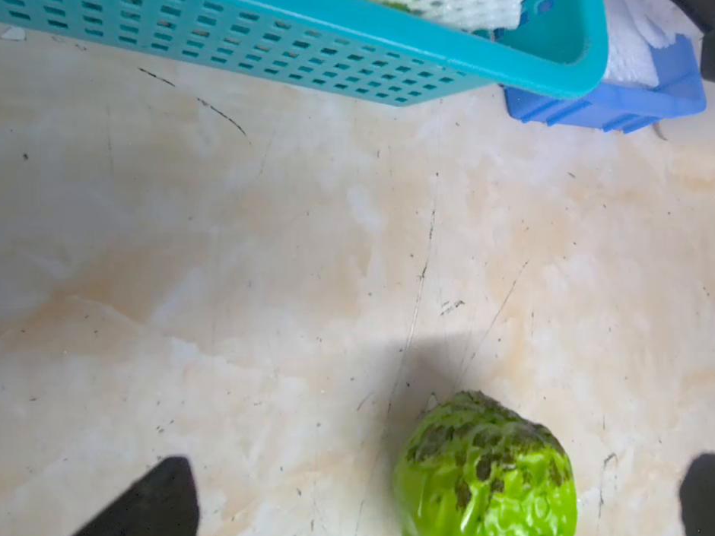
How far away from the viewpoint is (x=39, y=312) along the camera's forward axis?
0.646 feet

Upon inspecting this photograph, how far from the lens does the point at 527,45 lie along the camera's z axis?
208 millimetres

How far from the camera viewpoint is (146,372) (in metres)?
0.208

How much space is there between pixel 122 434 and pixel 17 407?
0.032 meters

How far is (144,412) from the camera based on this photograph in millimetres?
206

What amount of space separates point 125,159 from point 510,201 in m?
0.197

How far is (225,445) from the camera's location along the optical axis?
0.215 m

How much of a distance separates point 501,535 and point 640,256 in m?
0.228

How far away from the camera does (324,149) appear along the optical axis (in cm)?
24.7

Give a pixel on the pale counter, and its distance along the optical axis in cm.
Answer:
(94, 256), 20.5 cm

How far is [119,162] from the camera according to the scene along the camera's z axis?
0.212 m

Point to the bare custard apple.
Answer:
[485, 500]

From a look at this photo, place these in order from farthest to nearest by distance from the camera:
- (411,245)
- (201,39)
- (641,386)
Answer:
(641,386)
(411,245)
(201,39)

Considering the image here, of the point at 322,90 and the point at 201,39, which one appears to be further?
the point at 322,90

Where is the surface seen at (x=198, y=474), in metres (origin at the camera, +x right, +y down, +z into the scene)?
(-0.055, 0.069, 0.210)

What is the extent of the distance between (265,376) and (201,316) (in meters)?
0.034

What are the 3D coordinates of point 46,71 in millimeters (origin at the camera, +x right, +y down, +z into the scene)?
(-114, -70, 205)

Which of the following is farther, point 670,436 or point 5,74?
point 670,436

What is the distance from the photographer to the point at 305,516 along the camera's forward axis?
0.224m
